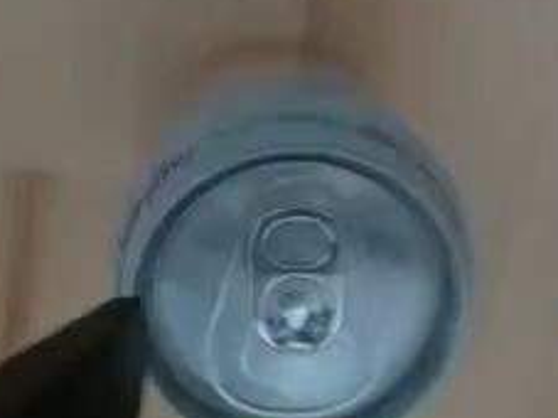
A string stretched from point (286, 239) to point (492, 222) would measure 0.148 m.
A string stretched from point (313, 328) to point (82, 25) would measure 0.142 m.
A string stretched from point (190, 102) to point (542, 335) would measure 0.141 m.
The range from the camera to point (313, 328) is 0.130 m.
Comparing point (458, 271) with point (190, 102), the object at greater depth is point (190, 102).
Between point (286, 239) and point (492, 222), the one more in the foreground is point (286, 239).
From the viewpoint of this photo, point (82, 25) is 0.233 m away.
